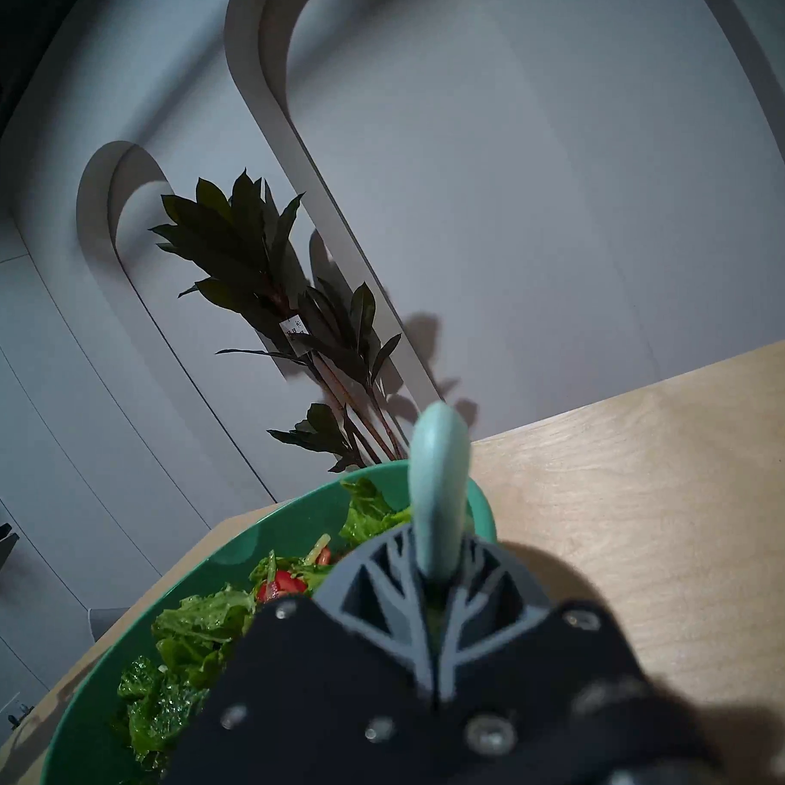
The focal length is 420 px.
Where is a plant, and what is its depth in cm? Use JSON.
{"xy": [235, 239], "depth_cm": 120.4}
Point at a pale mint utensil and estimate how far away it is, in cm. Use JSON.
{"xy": [446, 529], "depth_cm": 8.9}
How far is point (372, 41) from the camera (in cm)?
120.2
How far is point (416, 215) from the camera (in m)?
1.43
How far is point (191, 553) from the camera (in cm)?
58.0
